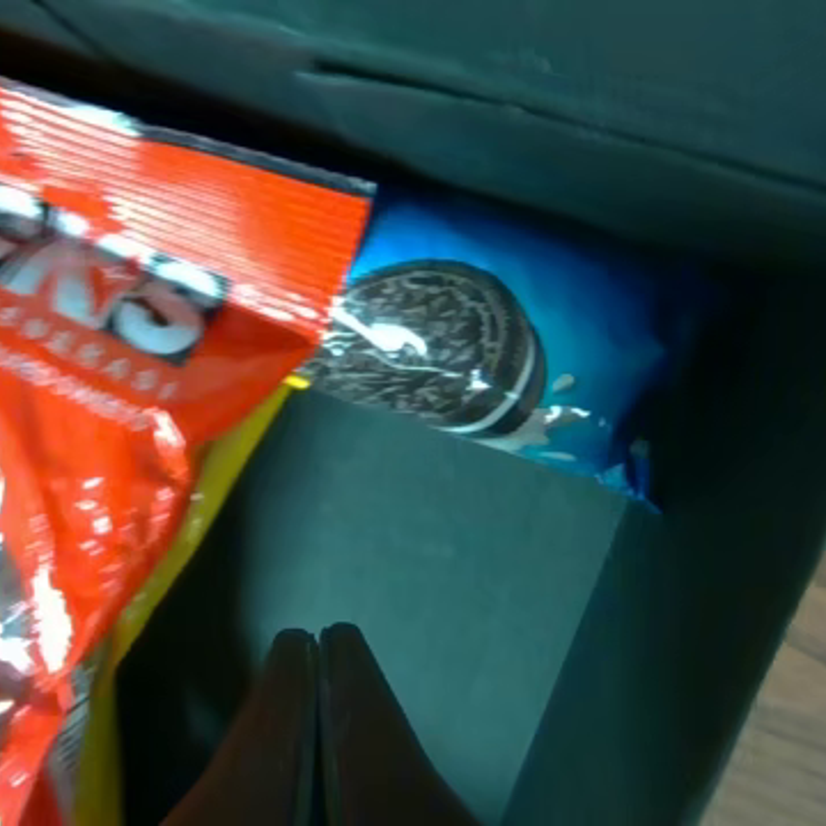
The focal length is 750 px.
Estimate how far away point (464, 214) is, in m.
0.13
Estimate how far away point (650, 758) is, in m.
0.12
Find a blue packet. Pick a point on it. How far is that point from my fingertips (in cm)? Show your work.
Where the fingertips would meet: pixel (306, 683), depth ≈ 9.5 cm
Blue packet: pixel (510, 333), depth ≈ 12.4 cm
Forward = object depth - fingertip depth = 12.4 - 9.5 = 2.9 cm
Right of the fingertips ≈ 3.4 cm
Down from the fingertips ≈ -4.8 cm
Total distance = √(forward² + right² + down²) = √(2.9² + 3.4² + (-4.8)²) = 6.6 cm
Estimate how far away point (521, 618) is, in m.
0.18
